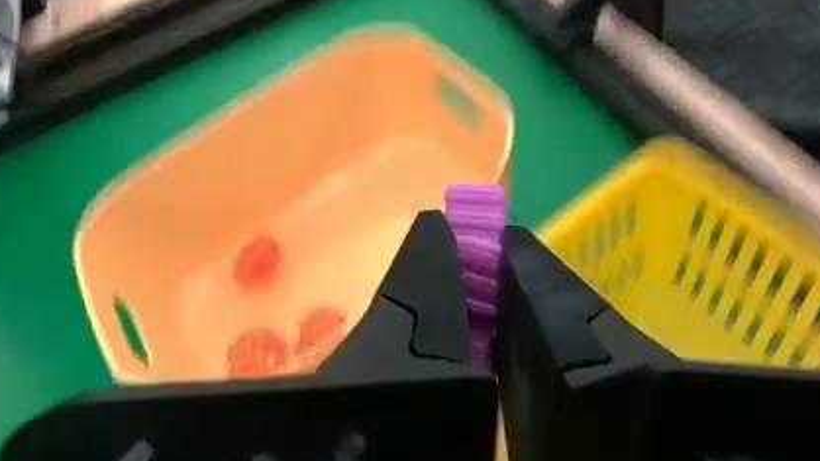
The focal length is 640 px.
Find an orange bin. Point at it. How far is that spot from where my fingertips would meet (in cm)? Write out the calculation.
Where the fingertips would meet: pixel (474, 255), depth ≈ 10.9 cm
Orange bin: pixel (291, 256), depth ≈ 28.2 cm
Ahead = object depth − fingertip depth = 28.2 − 10.9 = 17.3 cm
Right of the fingertips ≈ -6.4 cm
Down from the fingertips ≈ 3.0 cm
Distance = √(ahead² + right² + down²) = √(17.3² + (-6.4)² + 3.0²) = 18.7 cm
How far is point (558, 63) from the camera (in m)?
0.324
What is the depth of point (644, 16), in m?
0.338
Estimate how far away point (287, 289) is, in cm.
27.1
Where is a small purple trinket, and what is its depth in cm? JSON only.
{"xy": [473, 210], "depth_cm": 10.6}
